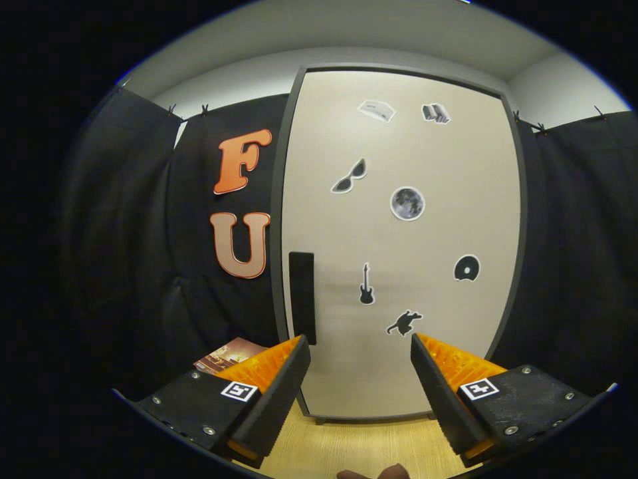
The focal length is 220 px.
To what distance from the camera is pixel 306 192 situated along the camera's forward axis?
0.28 m

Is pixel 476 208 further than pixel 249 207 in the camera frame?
No

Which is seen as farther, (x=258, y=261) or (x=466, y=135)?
(x=258, y=261)

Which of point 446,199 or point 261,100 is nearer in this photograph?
point 446,199

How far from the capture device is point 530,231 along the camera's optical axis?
0.70 metres

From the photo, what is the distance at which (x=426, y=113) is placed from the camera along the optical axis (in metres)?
0.24

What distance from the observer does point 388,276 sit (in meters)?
0.27

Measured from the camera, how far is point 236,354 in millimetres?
588

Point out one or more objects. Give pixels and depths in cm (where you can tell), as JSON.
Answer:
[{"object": "light wooden floor", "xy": [357, 446]}, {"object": "tall shoe cabinet", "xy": [400, 246], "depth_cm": 26.6}, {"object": "dark vertical handle", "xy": [302, 297]}]

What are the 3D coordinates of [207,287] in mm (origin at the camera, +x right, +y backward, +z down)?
(-571, -969, 261)

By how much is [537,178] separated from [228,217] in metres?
1.54

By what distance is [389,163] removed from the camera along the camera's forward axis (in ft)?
0.85

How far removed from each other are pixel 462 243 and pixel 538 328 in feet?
3.55

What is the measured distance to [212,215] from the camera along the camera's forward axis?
931mm

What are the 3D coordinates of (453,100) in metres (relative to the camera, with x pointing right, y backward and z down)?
(0.195, -0.228, -0.264)

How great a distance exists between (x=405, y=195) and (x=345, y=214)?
0.08 meters

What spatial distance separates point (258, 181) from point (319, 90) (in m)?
0.68

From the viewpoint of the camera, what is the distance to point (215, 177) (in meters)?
0.93
